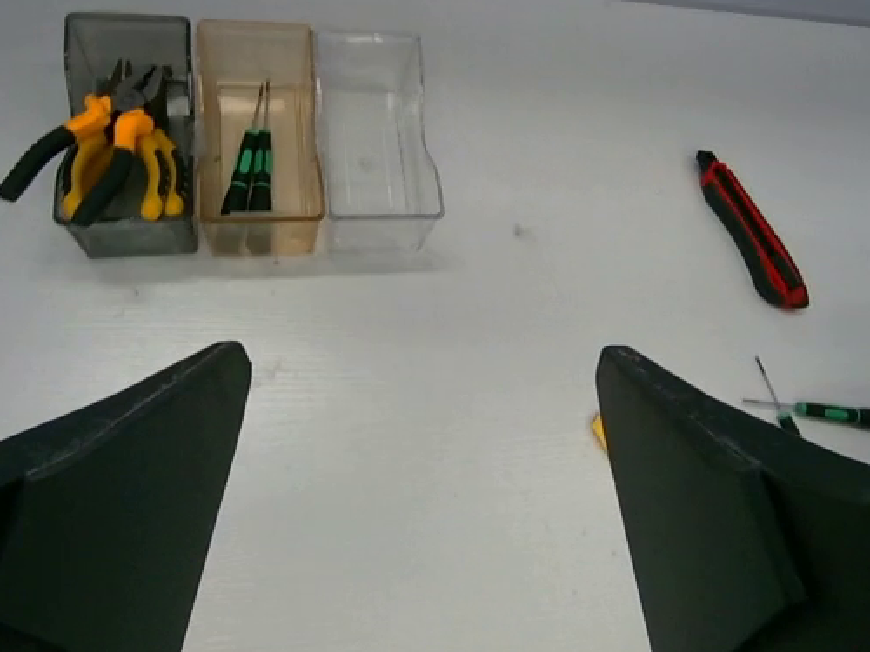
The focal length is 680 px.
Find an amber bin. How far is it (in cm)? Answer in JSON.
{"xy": [239, 56], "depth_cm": 50.4}
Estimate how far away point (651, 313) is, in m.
0.531
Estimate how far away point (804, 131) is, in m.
0.634
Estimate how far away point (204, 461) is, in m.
0.125
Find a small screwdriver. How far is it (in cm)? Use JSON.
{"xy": [865, 418], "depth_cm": 52.6}
